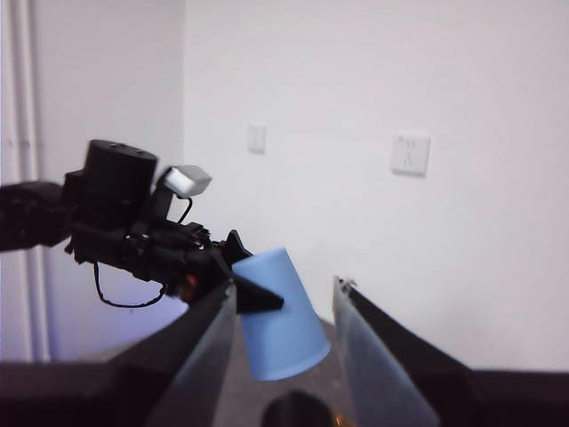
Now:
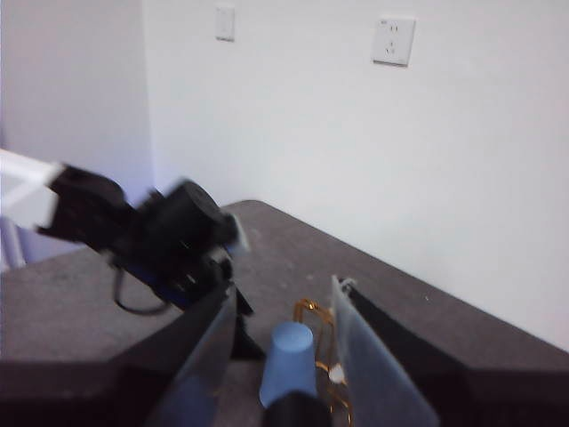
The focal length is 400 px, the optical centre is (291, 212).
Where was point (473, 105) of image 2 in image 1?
[492, 212]
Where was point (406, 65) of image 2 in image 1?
[424, 175]
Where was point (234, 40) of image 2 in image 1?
[264, 151]
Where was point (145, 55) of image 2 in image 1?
[183, 163]
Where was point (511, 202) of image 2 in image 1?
[541, 308]
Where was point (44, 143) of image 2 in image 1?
hidden
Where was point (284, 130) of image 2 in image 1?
[310, 231]
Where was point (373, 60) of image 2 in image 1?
[393, 170]
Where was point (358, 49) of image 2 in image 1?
[378, 160]
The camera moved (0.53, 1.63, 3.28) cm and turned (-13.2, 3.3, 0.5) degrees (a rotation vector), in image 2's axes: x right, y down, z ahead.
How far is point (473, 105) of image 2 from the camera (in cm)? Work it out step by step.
Same point in image 1: (492, 212)
Lens distortion: small
With the camera's turn undone = (492, 212) rotated by (13.2, -3.3, -0.5) degrees = (468, 118)
Parallax in y = 118 - 105 = 13 px
Pixels from centre = 118 - 212 = -94 px
Depth = (focal length · move down - pixels from centre · move ahead) / parallax = (400 · 1.63 - (-94) · 3.28) / 13 = (652 - (-308.32)) / 13 = 960.32 / 13 = 73.9 cm
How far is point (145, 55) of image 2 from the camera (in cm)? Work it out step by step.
Same point in image 1: (183, 163)
Lens distortion: small
With the camera's turn undone = (183, 163) rotated by (13.2, -3.3, -0.5) degrees = (150, 64)
Parallax in y = 64 - 55 = 9 px, too small to triangulate
Depth by eye ≈ 138.6 cm
